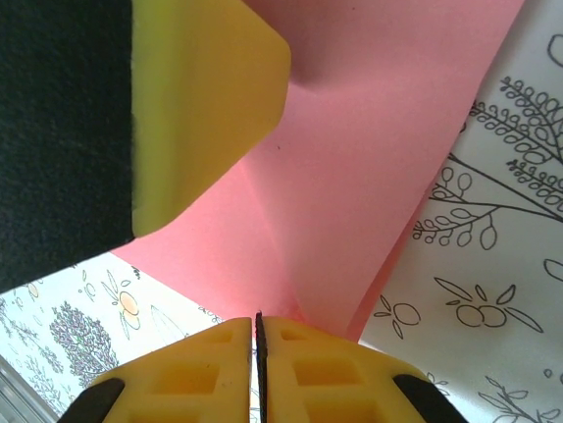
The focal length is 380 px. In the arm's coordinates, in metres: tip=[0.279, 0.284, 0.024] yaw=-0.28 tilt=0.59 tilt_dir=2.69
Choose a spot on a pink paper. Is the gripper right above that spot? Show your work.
Pink paper: pixel (393, 34)
Spot straight below the gripper: (283, 303)
Offset right in the image: about 0.022 m
Offset up in the image: about 0.067 m
Image right, in the arm's axes = (cos(yaw), sin(yaw)) = (cos(-0.28), sin(-0.28)) = (0.961, -0.276)
Image up, in the arm's axes = (-sin(yaw), cos(yaw)) = (0.276, 0.961)
Move = offset right * image right + offset up * image up = 0.022 * (0.961, -0.276) + 0.067 * (0.276, 0.961) = (0.040, 0.058) m
Goal = tip + move = (0.279, 0.284) + (0.040, 0.058) = (0.319, 0.342) m
Distance to move = sqrt(0.040^2 + 0.058^2) = 0.070 m
Lined up (within 0.02 m)? 0.070 >= 0.02, so no
